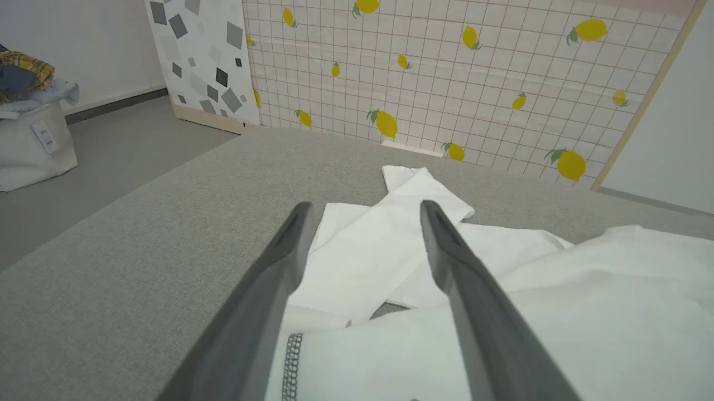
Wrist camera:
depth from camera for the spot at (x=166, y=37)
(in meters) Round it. approximately 1.12 m
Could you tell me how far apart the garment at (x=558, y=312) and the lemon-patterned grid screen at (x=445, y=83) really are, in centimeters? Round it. approximately 76 cm
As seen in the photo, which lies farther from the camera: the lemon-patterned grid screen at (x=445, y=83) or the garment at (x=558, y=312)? the lemon-patterned grid screen
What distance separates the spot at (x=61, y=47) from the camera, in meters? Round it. approximately 1.15 m
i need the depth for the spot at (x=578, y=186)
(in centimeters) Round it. approximately 80 cm
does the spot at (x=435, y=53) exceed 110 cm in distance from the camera no
